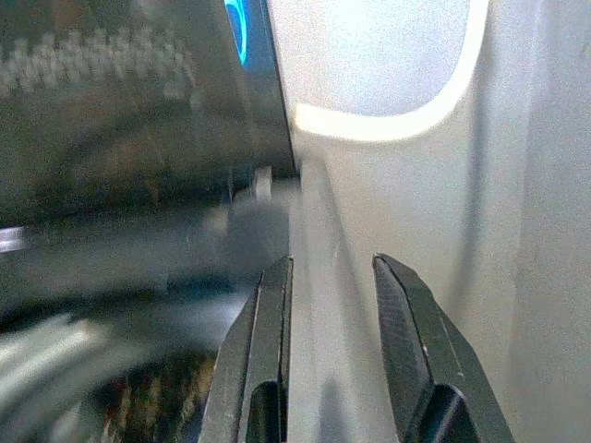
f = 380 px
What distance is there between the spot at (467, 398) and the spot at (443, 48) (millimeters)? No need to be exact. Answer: Around 511 millimeters.
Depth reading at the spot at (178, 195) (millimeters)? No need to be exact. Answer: Around 385 millimeters.
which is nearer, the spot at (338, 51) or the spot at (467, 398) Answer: The spot at (467, 398).
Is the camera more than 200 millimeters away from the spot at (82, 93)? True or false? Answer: True.
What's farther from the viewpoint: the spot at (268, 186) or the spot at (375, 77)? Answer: The spot at (375, 77).
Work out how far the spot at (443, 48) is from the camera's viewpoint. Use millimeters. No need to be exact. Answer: Around 481 millimeters.
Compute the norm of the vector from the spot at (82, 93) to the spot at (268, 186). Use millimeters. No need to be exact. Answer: Around 200 millimeters.
